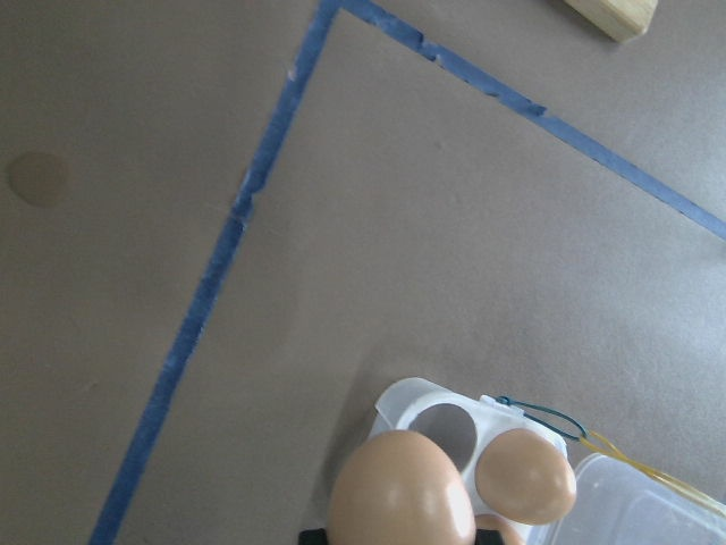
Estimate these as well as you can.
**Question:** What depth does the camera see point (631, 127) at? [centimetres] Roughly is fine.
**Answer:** 32 centimetres

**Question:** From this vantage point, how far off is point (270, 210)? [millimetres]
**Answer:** 245 millimetres

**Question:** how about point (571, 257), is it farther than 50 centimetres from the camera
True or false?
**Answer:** False

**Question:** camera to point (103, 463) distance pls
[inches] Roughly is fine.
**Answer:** 9 inches

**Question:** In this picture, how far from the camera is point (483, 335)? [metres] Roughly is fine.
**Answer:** 0.29 metres

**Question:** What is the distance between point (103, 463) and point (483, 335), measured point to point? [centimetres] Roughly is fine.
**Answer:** 20 centimetres

